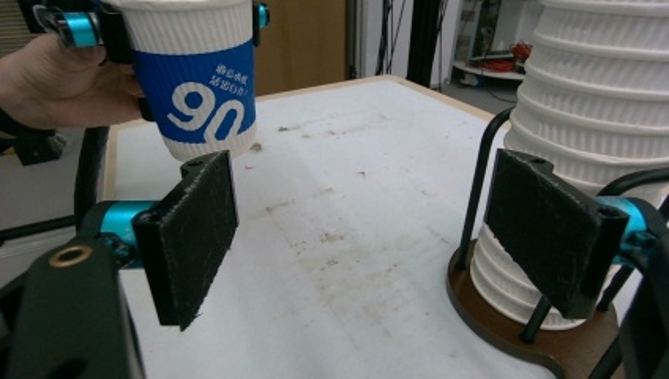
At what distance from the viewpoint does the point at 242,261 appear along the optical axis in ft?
0.931

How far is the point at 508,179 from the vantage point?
0.101 m

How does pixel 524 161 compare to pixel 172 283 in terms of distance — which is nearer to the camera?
pixel 172 283

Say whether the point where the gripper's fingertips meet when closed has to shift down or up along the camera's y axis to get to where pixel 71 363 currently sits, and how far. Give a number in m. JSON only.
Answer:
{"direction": "down", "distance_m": 0.017}

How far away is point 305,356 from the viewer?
214mm

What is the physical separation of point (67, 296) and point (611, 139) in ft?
0.627

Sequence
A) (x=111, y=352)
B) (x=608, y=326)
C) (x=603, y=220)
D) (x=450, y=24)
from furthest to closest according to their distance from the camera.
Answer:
(x=450, y=24), (x=608, y=326), (x=603, y=220), (x=111, y=352)

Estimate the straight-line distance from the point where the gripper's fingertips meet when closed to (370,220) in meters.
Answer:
0.216

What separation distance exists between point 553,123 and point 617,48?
38 mm

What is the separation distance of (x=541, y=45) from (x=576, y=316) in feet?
0.445

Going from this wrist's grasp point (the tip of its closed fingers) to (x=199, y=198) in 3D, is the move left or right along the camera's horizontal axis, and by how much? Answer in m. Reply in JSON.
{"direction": "left", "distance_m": 0.042}

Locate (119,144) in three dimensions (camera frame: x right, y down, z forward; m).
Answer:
(-0.300, -0.062, 0.476)

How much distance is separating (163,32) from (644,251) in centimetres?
19.2

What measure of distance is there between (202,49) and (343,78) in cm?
200.9

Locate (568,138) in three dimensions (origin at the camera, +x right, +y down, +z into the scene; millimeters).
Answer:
(108, -23, 157)

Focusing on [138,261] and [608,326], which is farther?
[608,326]

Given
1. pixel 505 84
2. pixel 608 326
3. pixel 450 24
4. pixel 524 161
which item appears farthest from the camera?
pixel 505 84

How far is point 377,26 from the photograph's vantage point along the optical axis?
202.3 centimetres

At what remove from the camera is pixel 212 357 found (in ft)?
0.701

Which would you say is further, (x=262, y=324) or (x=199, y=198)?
(x=262, y=324)

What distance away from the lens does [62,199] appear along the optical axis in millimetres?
1472

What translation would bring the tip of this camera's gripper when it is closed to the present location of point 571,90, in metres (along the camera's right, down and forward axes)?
(0.096, -0.050, 0.037)

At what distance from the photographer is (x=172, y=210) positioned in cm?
7.3

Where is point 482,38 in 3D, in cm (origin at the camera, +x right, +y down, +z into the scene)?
(138.6, -140.7, 319.7)

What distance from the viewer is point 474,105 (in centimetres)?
266.0

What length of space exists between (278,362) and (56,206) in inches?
65.92

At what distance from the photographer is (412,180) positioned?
0.384 metres
